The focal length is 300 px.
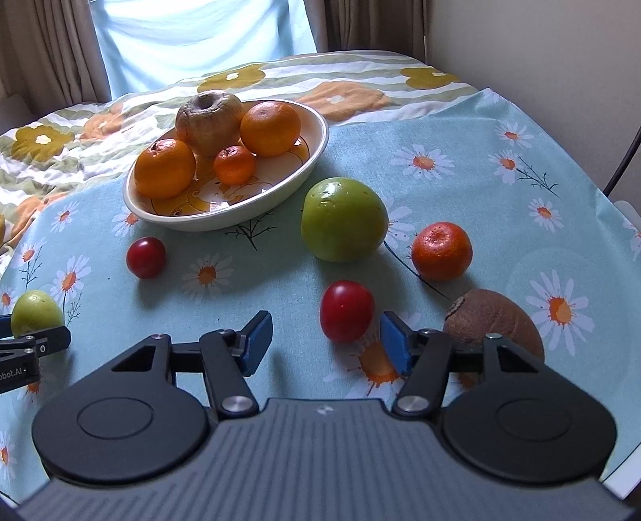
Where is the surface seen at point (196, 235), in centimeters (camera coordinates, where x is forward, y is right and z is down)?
(22.7, -10.4, -1.0)

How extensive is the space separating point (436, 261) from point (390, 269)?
0.035 m

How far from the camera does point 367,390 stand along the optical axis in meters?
0.147

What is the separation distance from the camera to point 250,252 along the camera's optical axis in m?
0.213

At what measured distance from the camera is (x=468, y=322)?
0.133 meters

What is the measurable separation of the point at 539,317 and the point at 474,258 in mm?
65

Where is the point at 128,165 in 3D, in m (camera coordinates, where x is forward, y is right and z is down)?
(0.682, -0.546, -0.229)

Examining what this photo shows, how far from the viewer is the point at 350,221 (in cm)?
17.3

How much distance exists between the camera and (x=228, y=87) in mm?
899

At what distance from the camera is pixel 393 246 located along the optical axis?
20.7cm

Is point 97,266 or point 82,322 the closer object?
point 82,322

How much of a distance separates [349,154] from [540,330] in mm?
228

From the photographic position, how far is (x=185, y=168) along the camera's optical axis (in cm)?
23.7

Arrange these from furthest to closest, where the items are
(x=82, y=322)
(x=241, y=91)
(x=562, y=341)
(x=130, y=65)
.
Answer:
(x=130, y=65), (x=241, y=91), (x=82, y=322), (x=562, y=341)

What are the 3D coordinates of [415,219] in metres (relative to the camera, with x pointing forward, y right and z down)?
(0.222, 0.070, -0.022)

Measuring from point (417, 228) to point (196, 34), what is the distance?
5.096ft

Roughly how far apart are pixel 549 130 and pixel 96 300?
3.503ft

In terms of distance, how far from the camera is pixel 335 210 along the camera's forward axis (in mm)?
173

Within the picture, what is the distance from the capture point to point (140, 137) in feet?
2.535

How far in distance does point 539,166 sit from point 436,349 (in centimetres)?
29.7

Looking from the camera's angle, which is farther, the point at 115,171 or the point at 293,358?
the point at 115,171

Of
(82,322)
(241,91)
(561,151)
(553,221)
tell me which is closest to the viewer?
(82,322)
